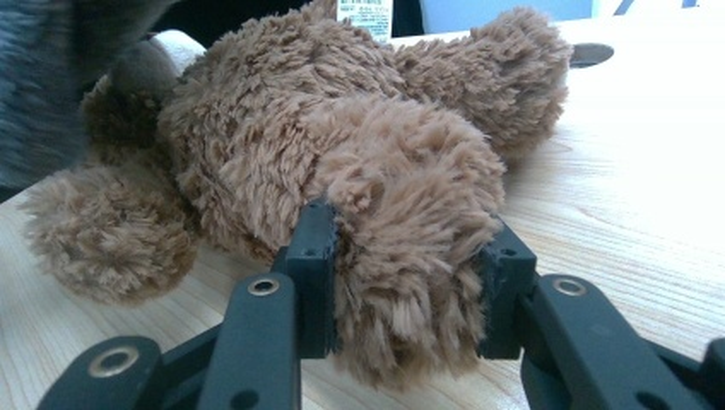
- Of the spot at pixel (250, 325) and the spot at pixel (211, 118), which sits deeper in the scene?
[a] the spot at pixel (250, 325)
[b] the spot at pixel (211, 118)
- b
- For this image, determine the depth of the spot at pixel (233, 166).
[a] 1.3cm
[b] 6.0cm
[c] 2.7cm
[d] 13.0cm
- d
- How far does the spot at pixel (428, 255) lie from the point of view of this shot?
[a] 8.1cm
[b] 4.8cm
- a
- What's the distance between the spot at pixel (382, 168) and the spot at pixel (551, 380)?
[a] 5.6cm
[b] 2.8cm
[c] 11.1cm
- a
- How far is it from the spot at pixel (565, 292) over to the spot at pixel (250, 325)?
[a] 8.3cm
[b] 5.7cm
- b
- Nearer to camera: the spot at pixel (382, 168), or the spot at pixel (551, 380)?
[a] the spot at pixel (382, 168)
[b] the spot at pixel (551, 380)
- b
